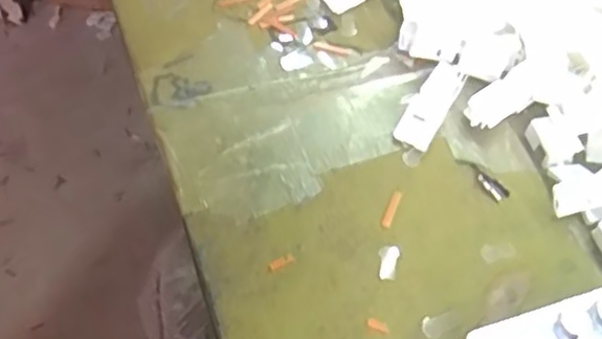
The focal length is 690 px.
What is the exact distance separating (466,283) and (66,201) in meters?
1.008

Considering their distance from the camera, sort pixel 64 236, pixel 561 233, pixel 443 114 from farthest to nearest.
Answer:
pixel 64 236
pixel 443 114
pixel 561 233

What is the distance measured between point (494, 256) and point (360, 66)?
0.135 meters

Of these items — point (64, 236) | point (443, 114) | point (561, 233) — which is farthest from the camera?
point (64, 236)

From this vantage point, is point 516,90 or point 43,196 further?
point 43,196

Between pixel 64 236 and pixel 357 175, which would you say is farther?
pixel 64 236

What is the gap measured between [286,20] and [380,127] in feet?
0.311

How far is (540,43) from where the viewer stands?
38.9 centimetres

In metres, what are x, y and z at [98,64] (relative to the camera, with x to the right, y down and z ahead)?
(-0.396, -0.207, 1.376)

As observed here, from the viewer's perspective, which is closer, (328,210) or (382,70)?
(328,210)

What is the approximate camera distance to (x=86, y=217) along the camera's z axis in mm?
1199

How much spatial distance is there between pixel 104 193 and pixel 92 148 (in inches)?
3.83

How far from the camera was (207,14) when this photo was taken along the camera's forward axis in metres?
0.411

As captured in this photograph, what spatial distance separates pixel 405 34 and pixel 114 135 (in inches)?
38.26

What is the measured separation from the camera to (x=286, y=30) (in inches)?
16.21

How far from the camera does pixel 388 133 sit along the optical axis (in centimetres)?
36.9

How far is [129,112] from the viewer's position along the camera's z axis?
1.318 metres

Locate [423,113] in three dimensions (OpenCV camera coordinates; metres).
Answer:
(0.067, -0.030, 0.373)

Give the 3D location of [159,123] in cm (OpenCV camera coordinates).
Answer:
(-7.4, -2.4, 36.5)

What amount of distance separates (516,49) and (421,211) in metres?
0.118

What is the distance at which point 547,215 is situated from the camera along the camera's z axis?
1.131 ft

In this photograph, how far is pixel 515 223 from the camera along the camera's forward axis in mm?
342

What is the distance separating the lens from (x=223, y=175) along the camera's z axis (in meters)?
0.350
